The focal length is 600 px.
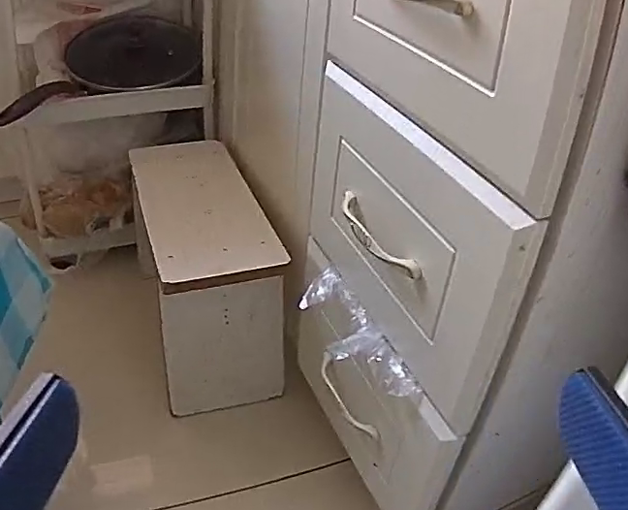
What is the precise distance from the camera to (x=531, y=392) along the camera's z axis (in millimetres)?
486

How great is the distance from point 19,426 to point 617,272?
0.45m

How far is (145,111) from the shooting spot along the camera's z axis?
99.9cm

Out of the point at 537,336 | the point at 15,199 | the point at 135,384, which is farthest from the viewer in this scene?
the point at 15,199

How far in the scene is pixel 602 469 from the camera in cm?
8.9

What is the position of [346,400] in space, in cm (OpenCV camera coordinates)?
(3.8, 17.3, 69.4)

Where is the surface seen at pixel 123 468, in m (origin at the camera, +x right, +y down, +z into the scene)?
(-0.265, 0.301, 0.769)

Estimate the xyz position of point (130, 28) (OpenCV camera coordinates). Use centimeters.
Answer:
(-34.1, -41.3, 101.0)

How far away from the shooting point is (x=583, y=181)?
35.4 cm

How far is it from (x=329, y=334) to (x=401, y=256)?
8.66 inches

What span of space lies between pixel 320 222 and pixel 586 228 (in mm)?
365

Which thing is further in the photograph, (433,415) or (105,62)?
(105,62)

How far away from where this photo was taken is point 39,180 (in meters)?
1.02

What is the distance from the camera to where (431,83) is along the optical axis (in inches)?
17.20

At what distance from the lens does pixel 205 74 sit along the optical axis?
102.1cm

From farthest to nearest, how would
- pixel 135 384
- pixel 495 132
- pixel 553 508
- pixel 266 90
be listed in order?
pixel 135 384 → pixel 266 90 → pixel 495 132 → pixel 553 508

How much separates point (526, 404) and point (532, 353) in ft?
0.26

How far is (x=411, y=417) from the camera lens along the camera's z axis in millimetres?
553

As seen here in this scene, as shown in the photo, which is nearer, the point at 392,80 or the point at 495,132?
the point at 495,132

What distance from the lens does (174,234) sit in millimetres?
788

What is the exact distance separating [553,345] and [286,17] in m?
0.49

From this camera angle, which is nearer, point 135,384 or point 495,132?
point 495,132

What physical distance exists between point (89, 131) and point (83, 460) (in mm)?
578
